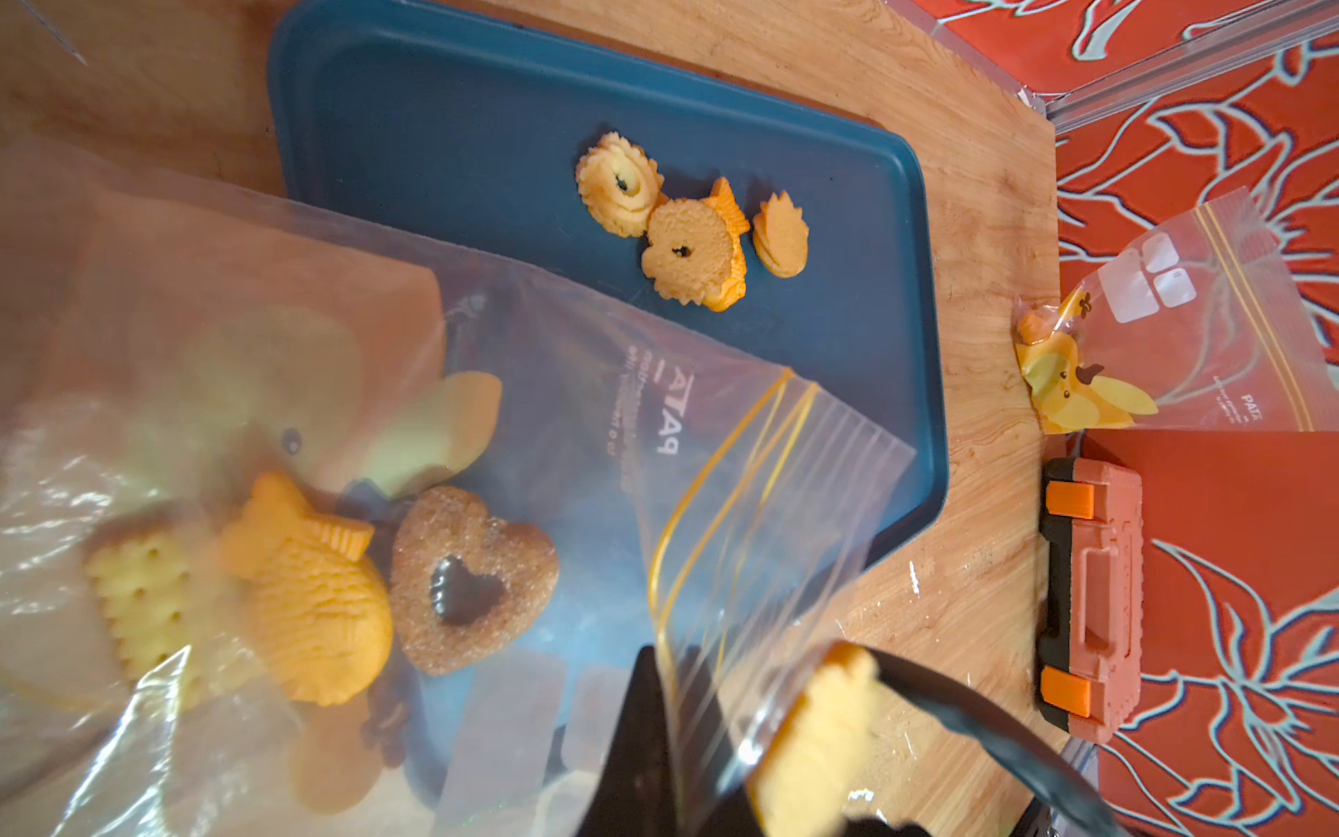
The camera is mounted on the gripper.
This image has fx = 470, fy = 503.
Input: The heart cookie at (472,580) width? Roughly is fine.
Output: Approx. 5 cm.
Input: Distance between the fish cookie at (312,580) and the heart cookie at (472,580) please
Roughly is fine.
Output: Approx. 4 cm.
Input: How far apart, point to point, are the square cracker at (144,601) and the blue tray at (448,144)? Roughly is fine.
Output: Approx. 15 cm.
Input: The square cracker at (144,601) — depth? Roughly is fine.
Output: Approx. 12 cm.
